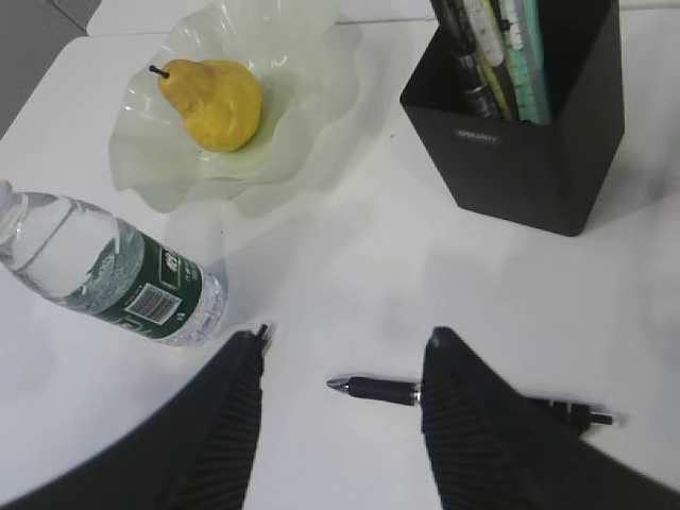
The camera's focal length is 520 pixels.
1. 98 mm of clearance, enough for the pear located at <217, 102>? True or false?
True.
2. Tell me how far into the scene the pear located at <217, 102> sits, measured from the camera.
40.5 cm.
